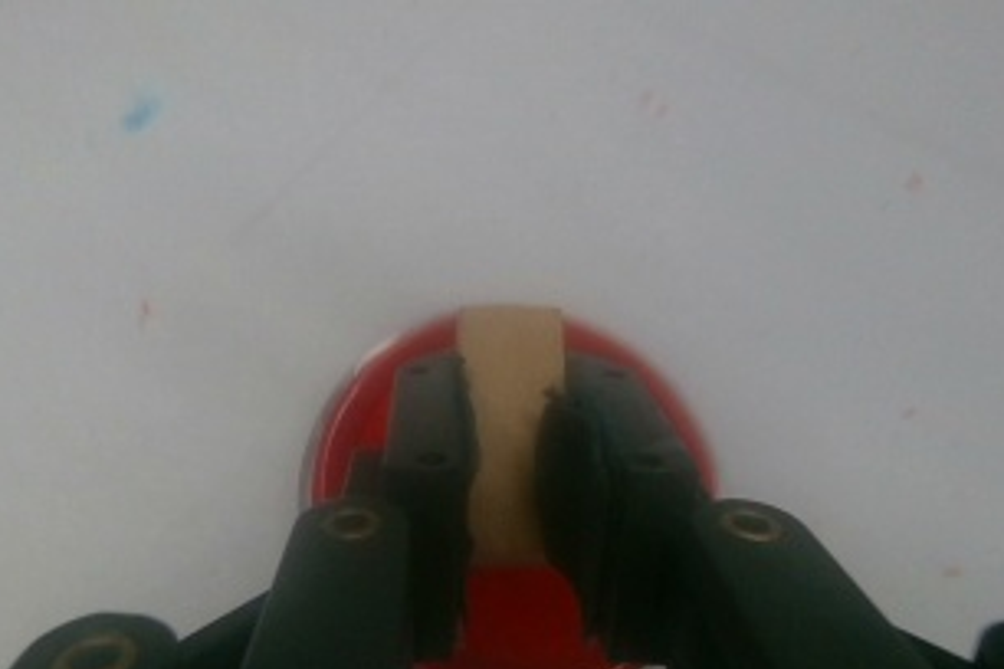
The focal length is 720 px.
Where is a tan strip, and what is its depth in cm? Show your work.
Position in the image: (513, 421)
Edges: (510, 306), (510, 565)
Size in pixels = 565 − 306 = 259 px
Physical size ≈ 3.5 cm
Depth = focal length × physical size ÷ size in pixels = 720 × 3.5 ÷ 259 = 9.7 cm
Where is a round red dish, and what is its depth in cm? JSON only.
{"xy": [520, 641], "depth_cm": 11.9}
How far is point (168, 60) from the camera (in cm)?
19.2
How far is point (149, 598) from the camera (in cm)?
13.4
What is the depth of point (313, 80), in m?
0.19
